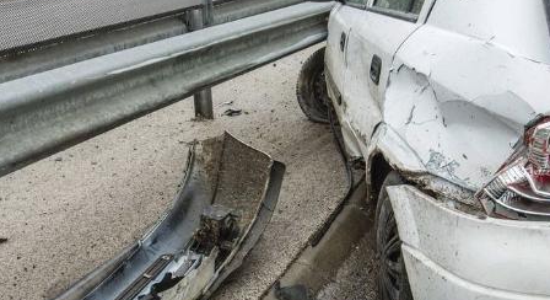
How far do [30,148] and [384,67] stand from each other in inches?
57.2

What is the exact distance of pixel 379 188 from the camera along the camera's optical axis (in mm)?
2488

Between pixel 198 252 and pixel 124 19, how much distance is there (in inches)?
77.2

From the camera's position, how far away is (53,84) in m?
2.11

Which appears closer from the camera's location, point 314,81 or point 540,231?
point 540,231

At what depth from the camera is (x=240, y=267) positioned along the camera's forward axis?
9.15 ft

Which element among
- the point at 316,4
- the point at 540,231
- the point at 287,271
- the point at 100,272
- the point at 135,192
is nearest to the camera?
the point at 540,231

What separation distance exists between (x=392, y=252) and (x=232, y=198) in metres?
1.13

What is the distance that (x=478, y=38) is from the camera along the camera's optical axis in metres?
1.90

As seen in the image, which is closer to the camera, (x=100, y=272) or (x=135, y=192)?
(x=100, y=272)

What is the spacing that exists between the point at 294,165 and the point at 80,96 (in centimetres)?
209

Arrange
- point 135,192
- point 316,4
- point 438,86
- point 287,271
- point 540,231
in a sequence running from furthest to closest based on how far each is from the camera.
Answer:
point 316,4 → point 135,192 → point 287,271 → point 438,86 → point 540,231

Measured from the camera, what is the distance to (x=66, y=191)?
3.71 meters

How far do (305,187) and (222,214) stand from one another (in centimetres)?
107

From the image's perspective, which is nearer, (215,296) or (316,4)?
(215,296)

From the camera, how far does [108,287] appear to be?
244cm

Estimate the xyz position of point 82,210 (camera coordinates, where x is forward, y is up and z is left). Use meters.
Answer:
(3.47, -0.36, 1.14)

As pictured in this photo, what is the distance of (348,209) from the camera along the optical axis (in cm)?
345

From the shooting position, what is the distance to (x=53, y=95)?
2103 mm

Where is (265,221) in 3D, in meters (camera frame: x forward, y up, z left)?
(2.91, -0.36, 0.05)

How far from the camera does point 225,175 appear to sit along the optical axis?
10.5 ft

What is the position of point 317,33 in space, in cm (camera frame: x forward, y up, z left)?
(437, 87, -32)

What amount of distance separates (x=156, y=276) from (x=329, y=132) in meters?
2.49
